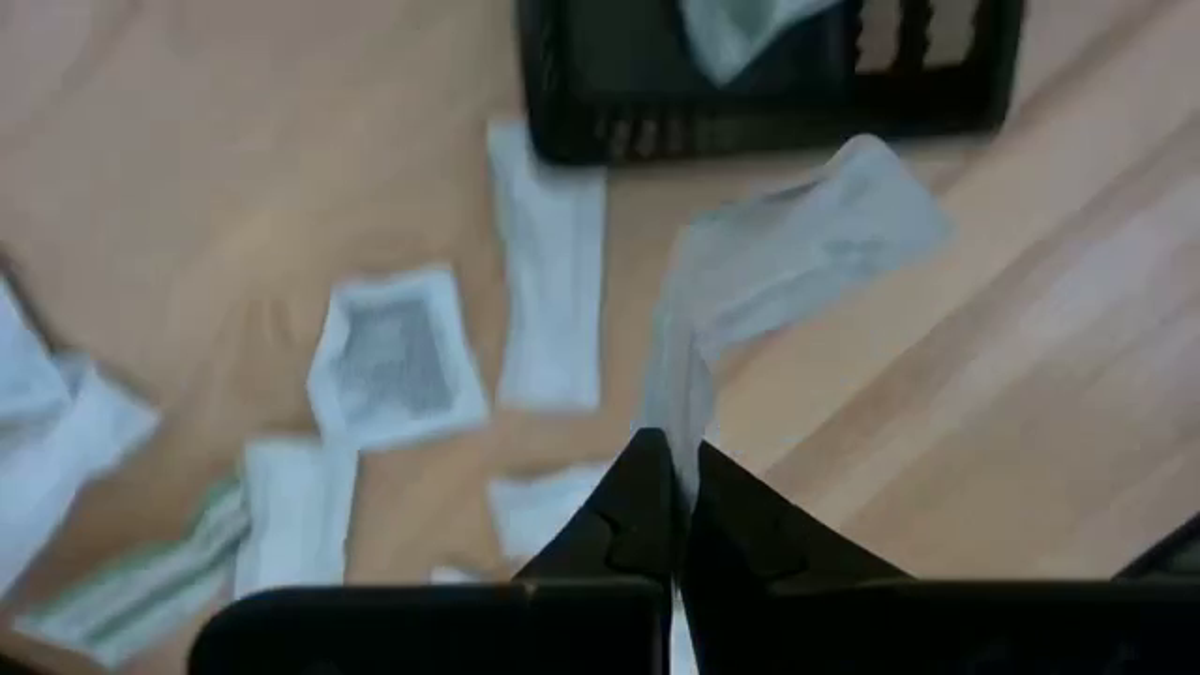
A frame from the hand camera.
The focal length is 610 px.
breadth of the small white packet located at (394,375):
4.9 centimeters
estimated depth of the black tray located at (623,100):
17.0 centimeters
estimated 3D distance, the black tray located at (623,100) to the small white packet located at (394,375):
10.7 centimeters
